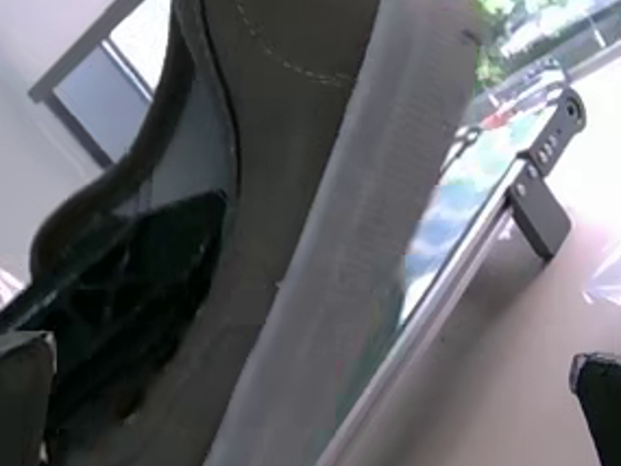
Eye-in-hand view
Query: the shoe at [242, 258] further than 3 inches from cam
(a) Yes
(b) No
Result: a
Query: Camera distance of point [341, 164]?
(a) 3 inches
(b) 6 inches
(c) 4 inches
Result: b
Query: Point [456, 436] from point [463, 205], distance?
(a) 7 inches
(b) 10 inches
Result: a
Query: What is the distance between the camera and point [64, 229]?
(a) 7 inches
(b) 5 inches
Result: a
